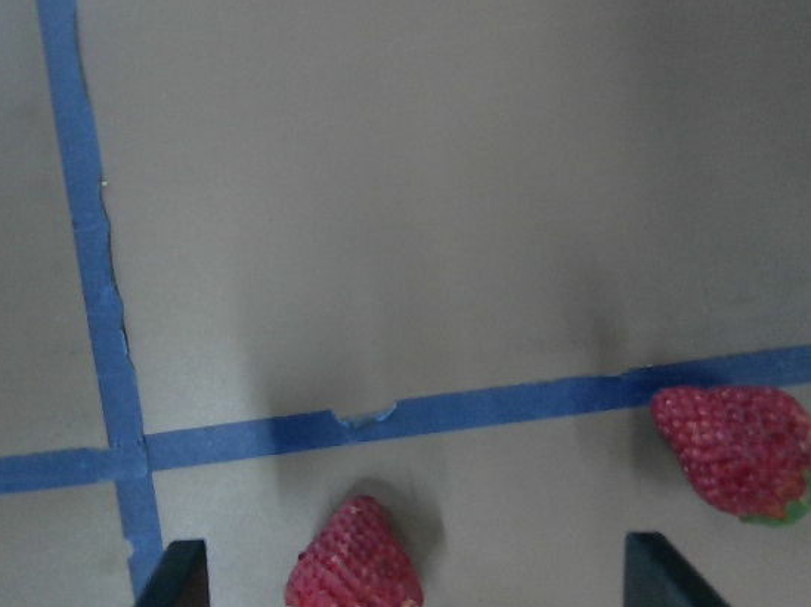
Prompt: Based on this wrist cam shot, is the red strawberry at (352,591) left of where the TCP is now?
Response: yes

